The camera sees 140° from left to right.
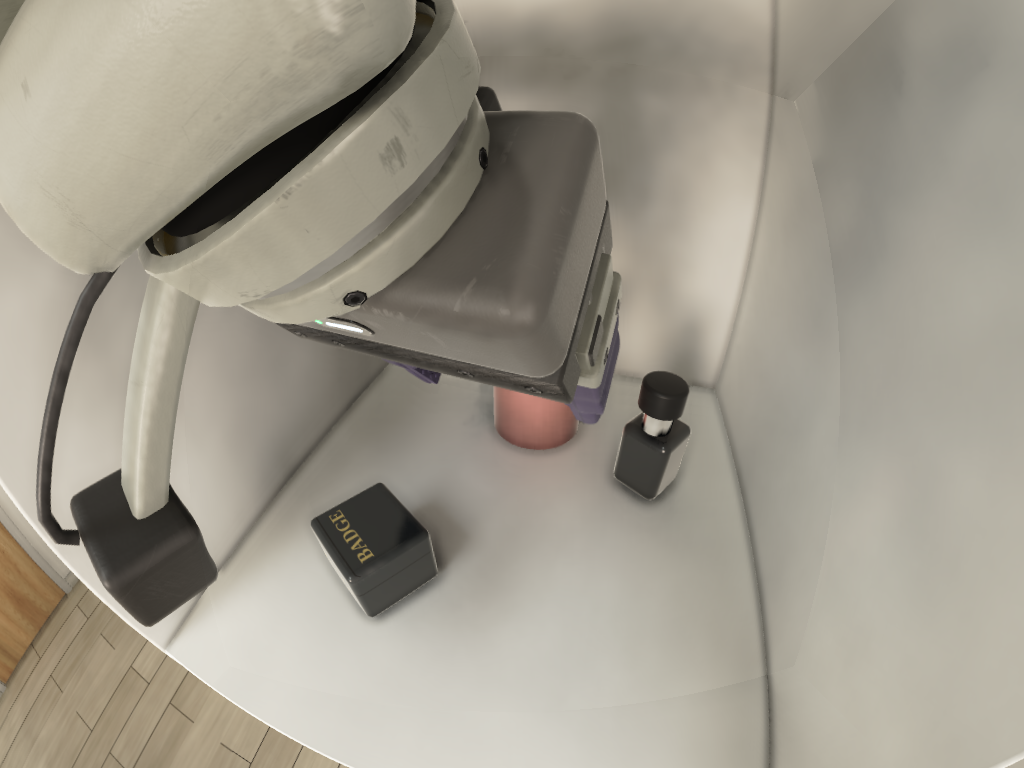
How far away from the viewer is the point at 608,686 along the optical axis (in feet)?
0.438

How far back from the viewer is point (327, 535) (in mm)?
153

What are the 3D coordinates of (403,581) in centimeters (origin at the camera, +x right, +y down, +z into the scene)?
(-4.6, 8.4, 16.0)

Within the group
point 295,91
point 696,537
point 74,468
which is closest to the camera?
point 295,91

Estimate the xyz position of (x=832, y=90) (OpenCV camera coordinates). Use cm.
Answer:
(14.7, -13.4, 11.7)

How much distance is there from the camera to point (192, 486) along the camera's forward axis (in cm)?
15.0

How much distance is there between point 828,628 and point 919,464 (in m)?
0.067

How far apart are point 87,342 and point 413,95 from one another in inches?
5.91

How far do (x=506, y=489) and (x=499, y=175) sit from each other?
0.612 feet

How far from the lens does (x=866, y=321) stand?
11.3 cm

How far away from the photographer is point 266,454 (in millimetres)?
203

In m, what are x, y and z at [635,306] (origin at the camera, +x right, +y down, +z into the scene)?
(0.090, -0.057, 0.293)

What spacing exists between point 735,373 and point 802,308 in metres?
0.102

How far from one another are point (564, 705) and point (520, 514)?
102 mm

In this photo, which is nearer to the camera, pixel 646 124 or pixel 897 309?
pixel 897 309

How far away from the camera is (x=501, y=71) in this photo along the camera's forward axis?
0.223 metres

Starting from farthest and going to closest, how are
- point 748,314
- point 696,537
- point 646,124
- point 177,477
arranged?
1. point 748,314
2. point 646,124
3. point 696,537
4. point 177,477

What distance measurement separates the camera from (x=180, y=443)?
5.63 inches

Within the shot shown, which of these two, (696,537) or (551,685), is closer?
(551,685)

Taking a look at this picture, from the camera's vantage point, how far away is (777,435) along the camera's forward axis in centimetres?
18.4

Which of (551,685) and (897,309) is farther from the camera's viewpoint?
(551,685)

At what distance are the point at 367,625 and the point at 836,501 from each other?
198 mm

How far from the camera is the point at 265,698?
0.116m
